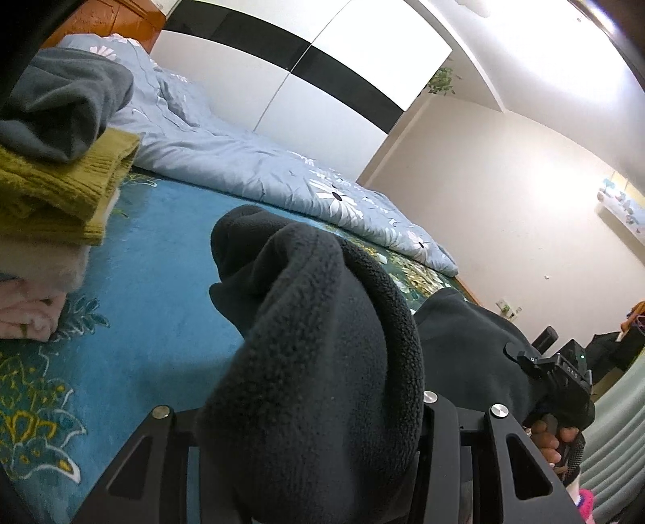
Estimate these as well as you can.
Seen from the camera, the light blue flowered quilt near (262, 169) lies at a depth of 737 mm.
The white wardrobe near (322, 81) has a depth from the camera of 1391 mm.
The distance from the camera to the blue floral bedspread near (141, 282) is 286 mm.
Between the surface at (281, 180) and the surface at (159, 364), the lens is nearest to the surface at (159, 364).
